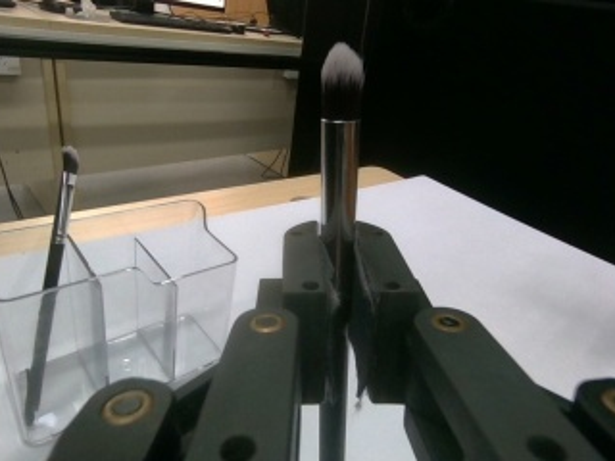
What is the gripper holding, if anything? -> The gripper is holding a makeup brush.
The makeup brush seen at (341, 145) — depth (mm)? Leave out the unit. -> 86
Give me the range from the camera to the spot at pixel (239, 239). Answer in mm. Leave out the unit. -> 443
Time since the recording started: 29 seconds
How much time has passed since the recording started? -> 29 seconds
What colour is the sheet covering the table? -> White
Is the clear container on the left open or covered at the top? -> Open at the top
